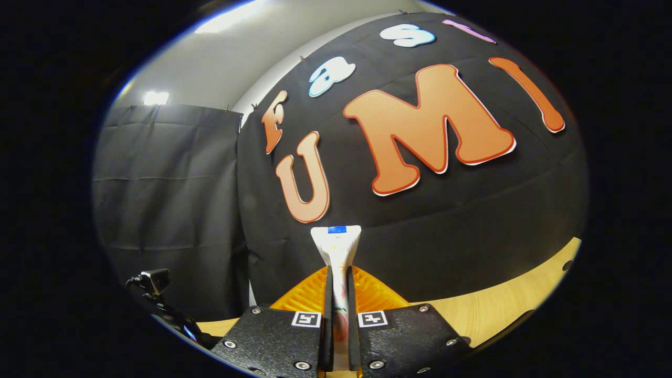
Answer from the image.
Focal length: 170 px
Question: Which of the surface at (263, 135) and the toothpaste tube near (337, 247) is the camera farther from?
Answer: The surface at (263, 135)

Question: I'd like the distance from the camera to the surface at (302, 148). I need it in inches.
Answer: 21.2 in

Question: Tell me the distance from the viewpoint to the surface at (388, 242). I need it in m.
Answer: 0.364 m

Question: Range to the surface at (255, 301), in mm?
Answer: 604 mm

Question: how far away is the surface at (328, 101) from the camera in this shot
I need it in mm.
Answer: 466 mm

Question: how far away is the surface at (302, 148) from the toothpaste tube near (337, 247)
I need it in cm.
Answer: 47.1 cm

